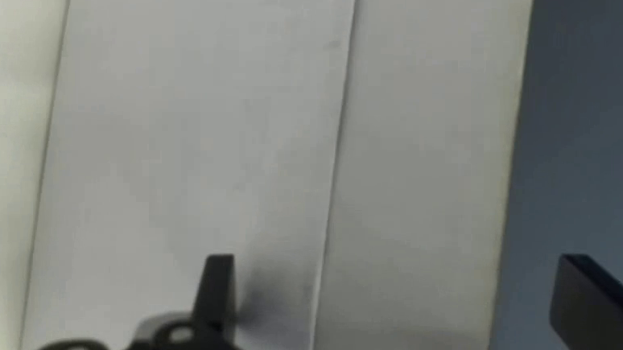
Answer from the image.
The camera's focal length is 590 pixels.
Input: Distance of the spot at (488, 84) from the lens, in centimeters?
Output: 13.9 centimeters, roughly.
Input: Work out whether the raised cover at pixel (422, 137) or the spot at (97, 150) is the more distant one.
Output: The spot at (97, 150) is deeper.
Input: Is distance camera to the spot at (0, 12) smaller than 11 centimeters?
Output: no
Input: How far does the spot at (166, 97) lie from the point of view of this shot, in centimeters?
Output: Roughly 18.8 centimeters from the viewpoint.
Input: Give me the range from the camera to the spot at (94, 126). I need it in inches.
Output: The spot at (94, 126) sits about 8.2 inches away.
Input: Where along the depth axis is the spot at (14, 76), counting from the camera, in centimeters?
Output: Estimated at 21.4 centimeters.
